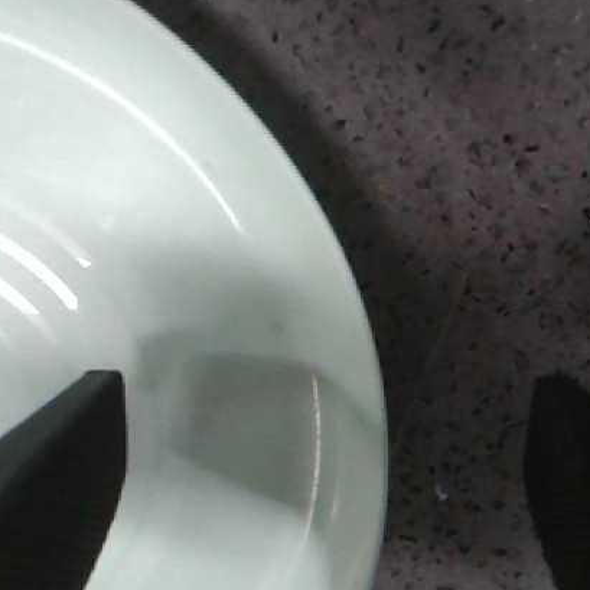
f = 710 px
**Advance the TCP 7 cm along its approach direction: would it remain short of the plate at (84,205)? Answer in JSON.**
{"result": false}

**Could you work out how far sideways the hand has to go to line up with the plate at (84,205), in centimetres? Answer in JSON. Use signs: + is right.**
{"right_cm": -4.7}

